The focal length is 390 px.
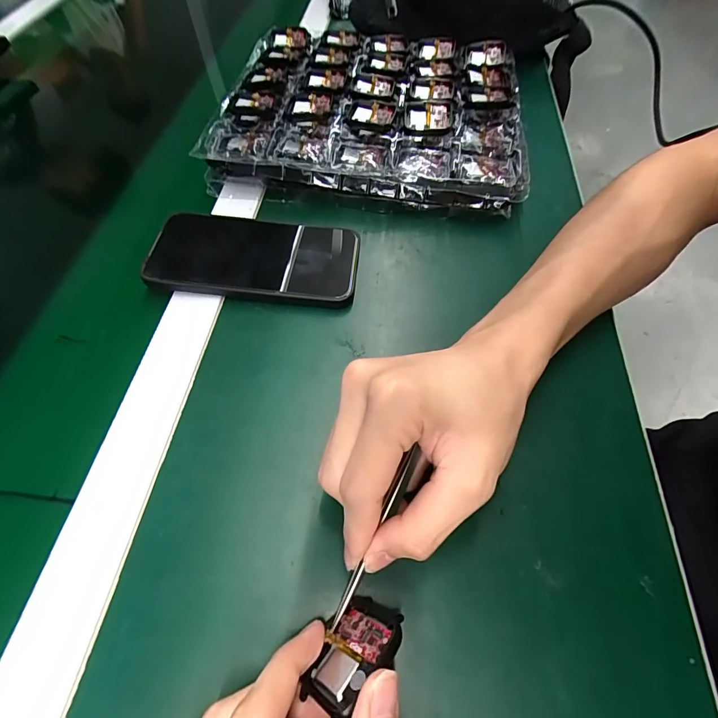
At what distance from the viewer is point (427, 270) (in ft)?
1.045

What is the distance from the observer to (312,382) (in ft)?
0.861

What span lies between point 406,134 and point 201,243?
0.667 feet

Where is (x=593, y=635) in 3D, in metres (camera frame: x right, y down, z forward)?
(0.117, 0.138, 0.194)

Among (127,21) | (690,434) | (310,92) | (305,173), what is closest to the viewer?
(305,173)

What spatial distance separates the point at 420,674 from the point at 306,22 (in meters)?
0.894

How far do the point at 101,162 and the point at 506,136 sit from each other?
59.69 inches

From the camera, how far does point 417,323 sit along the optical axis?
0.965 feet

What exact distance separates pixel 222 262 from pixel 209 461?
152 millimetres

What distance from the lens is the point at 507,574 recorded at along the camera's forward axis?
0.681ft

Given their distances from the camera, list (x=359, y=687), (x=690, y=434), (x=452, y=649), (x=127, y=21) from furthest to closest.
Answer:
(x=127, y=21) → (x=690, y=434) → (x=452, y=649) → (x=359, y=687)

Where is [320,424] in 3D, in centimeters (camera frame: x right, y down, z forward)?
(-2.5, 4.2, 24.7)

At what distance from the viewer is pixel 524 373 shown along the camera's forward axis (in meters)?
0.212

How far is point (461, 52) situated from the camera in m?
0.427

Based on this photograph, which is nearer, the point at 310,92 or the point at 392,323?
the point at 392,323

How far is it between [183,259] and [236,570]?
224mm

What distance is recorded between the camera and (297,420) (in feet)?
0.815

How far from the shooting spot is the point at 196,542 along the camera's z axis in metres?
0.214

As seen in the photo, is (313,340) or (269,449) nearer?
(269,449)

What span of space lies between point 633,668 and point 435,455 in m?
0.141

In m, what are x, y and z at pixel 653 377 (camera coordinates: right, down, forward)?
(0.829, 0.052, 1.092)

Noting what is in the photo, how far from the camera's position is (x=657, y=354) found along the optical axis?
1110 mm

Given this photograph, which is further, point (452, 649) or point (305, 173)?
point (305, 173)
